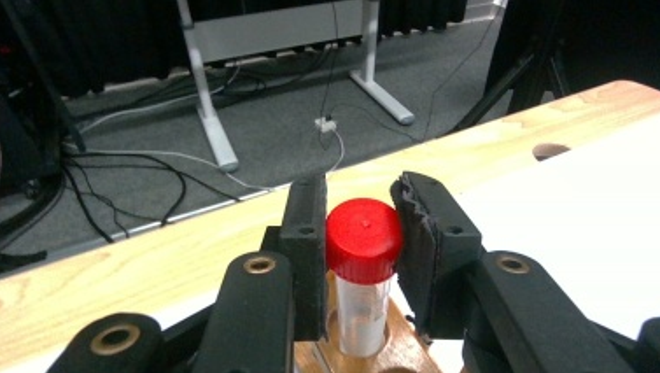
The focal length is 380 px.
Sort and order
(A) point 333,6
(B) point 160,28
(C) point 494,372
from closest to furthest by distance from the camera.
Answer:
(C) point 494,372
(A) point 333,6
(B) point 160,28

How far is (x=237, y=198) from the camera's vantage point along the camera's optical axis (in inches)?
48.59

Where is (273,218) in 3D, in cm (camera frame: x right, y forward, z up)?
(-4.9, 32.9, -2.7)

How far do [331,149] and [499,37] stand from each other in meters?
0.705

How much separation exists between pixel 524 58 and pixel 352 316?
1.504 metres

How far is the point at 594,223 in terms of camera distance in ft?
0.981

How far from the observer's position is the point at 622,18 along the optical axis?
3.572 feet

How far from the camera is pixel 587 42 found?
3.994 ft

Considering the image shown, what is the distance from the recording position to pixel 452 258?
0.243 ft

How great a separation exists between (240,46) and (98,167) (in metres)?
0.702

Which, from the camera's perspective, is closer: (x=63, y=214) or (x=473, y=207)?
(x=473, y=207)

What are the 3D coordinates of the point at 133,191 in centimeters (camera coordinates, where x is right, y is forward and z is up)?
(-66.7, 127.8, -1.8)

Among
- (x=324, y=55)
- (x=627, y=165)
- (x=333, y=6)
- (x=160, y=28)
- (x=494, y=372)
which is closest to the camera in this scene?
(x=494, y=372)

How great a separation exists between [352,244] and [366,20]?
1.654 metres

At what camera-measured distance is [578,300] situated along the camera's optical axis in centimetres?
24.7

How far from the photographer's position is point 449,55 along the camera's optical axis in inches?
82.76

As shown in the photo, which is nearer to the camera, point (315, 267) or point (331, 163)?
point (315, 267)

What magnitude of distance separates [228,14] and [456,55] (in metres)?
1.221

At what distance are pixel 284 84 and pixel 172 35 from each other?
0.567m

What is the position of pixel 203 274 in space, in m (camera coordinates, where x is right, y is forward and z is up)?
(-0.095, 0.284, -0.066)

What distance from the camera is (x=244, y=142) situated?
1475 mm

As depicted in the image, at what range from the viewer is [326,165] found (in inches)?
53.30

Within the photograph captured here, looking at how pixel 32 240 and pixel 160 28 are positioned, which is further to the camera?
pixel 160 28
